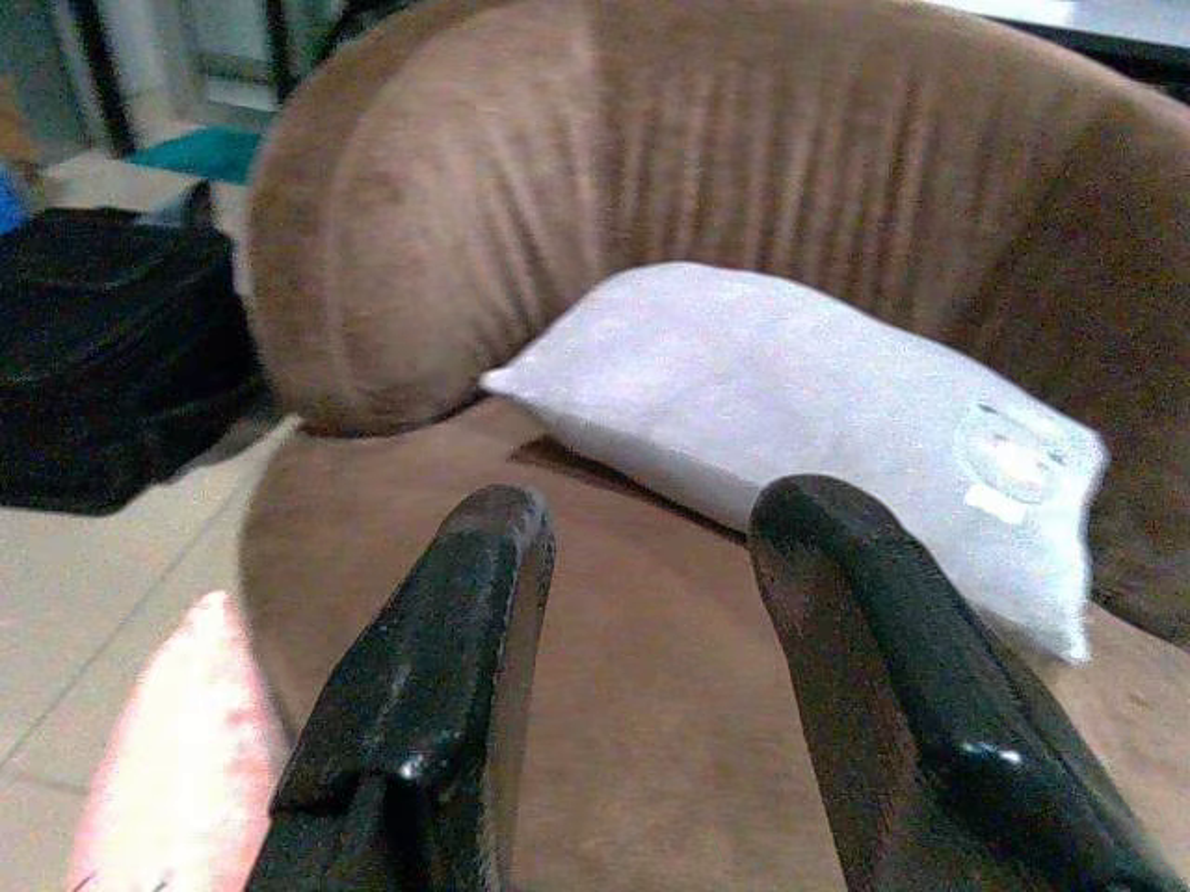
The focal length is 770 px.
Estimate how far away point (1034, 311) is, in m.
0.656
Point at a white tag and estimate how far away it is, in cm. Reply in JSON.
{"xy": [980, 497], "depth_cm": 46.5}
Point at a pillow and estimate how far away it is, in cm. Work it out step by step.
Pixel: (713, 381)
Endpoints: (562, 317), (1085, 545)
Apparent size = sqrt((1085 - 562)**2 + (545 - 317)**2) = 571 px
True size ~ 38.9 cm
Distance = focal length * true size / apparent size = 770 * 38.9 / 571 = 52.5 cm
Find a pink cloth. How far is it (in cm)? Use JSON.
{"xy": [175, 816], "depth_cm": 43.2}
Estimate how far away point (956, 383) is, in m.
0.531
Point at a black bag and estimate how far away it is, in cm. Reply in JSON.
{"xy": [131, 370], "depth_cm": 99.8}
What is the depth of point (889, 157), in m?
0.694
